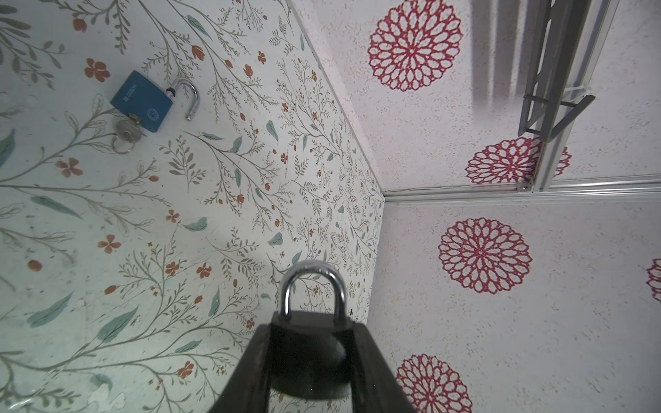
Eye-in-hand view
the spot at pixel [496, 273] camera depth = 60 centimeters.
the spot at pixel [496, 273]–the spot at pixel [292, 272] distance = 73 centimeters.
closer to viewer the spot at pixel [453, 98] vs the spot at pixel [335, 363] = The spot at pixel [335, 363].
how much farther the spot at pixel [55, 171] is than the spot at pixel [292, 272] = 9 centimeters.
